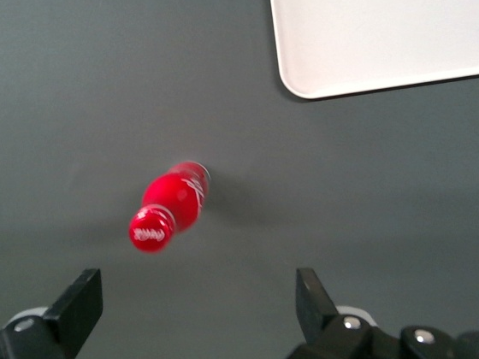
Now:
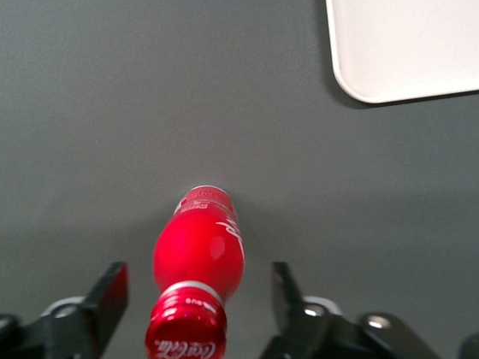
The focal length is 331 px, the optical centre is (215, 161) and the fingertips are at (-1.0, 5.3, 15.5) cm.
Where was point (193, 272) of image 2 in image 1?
[159, 203]
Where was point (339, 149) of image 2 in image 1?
[285, 133]
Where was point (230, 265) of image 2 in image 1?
[189, 206]
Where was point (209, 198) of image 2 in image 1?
[186, 168]
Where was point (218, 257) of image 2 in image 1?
[181, 200]
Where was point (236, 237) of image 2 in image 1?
[194, 189]
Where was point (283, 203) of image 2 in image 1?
[247, 176]
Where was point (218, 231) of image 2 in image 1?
[183, 185]
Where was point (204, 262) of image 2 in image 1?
[171, 199]
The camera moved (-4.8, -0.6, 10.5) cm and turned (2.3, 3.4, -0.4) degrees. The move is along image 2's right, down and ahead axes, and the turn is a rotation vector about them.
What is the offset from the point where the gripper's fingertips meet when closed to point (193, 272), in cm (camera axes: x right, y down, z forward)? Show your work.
Same point in image 1: (159, 203)
Lens distortion: small
Without the rotation = (159, 203) rotated by (-2.3, -3.4, 0.4) degrees = (138, 217)
Disparity in x = 138 - 193 = -55 px
Pixels from centre = 138 - 215 = -77 px
Depth = (focal length · move right - pixels from centre · move ahead) / disparity = (331 · (-4.8) - (-77) · 10.5) / (-55) = (-1588.8 - (-808.5)) / (-55) = -780.3 / (-55) = 14.2 cm
Right of the camera = (x - centre x) · depth / focal length = (193 - 215) · 14.2 / 331 = -0.9 cm
Down from the camera = (y - centre y) · depth / focal length = (272 - 161) · 14.2 / 331 = 4.8 cm
From the fingertips = (right, down, depth) - fingertips = (-0.9, 4.8, 14.2) - (-1.0, 5.3, 15.5) = (0.1, -0.5, -1.3) cm
If I closed now, would that point be between the fingertips? yes
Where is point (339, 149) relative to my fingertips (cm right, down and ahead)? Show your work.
Same point in image 1: (285, 133)
Lens distortion: small
Without the rotation = (285, 133) rotated by (-2.3, -3.4, 0.4) degrees = (265, 147)
Disparity in x = 265 - 339 = -74 px
Pixels from centre = 265 - 215 = 50 px
Depth = (focal length · move right - pixels from centre · move ahead) / disparity = (331 · (-4.8) - 50 · 10.5) / (-74) = (-1588.8 - 525) / (-74) = -2113.8 / (-74) = 28.6 cm
Right of the camera = (x - centre x) · depth / focal length = (339 - 215) · 28.6 / 331 = 10.7 cm
Down from the camera = (y - centre y) · depth / focal length = (149 - 161) · 28.6 / 331 = -1.0 cm
From the fingertips = (right, down, depth) - fingertips = (10.7, -1.0, 28.6) - (-1.0, 5.3, 15.5) = (11.7, -6.3, 13.1) cm
If I closed now, would that point be between the fingertips? no
